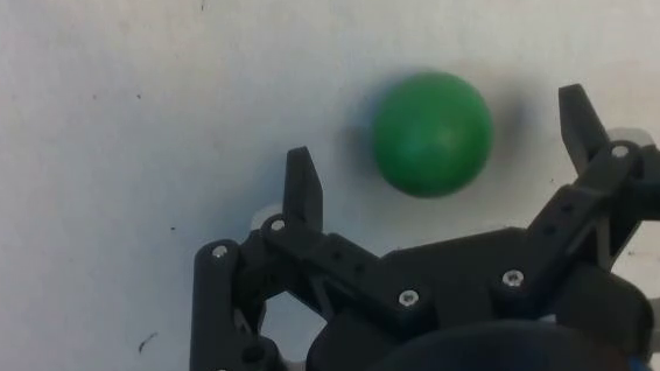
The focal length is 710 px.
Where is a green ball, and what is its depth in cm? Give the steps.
Position in the image: (433, 133)
Endpoints: (432, 72), (432, 196)
Apparent size = 196 − 72 = 124 px
Real size ≈ 4.1 cm
Distance from the camera = focal length × real size / apparent size = 710 × 4.1 / 124 = 23.5 cm
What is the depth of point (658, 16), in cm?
24.5
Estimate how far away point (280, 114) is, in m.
0.26
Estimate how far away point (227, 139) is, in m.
0.26
